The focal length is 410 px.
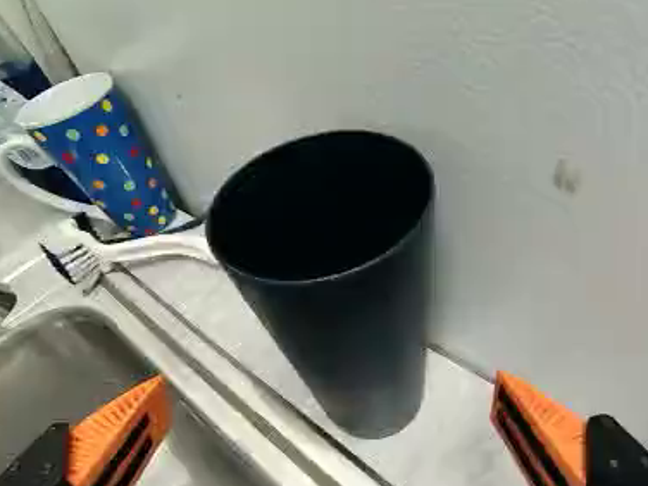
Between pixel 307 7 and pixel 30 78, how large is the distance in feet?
1.14

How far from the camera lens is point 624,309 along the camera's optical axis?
0.533 feet

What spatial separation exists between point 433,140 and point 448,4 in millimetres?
51

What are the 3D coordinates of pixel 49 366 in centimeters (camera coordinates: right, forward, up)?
(-28.3, 41.1, -12.7)

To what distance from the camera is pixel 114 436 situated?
0.13 metres

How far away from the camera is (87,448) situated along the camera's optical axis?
0.12 m

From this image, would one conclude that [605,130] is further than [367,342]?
No

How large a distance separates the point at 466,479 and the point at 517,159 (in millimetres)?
179

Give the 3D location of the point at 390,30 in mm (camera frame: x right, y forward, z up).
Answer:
(25, 164, 79)

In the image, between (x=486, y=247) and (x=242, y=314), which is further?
(x=242, y=314)

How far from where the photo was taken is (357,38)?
177mm

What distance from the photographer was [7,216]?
470mm

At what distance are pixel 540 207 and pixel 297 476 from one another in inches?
8.03

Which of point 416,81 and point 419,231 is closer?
point 419,231

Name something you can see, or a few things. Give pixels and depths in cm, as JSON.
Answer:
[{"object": "black cup", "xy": [336, 293], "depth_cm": 13.4}]

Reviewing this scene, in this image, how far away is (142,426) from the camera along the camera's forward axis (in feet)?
0.50

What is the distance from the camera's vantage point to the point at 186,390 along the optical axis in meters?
0.30

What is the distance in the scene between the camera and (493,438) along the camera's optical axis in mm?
235
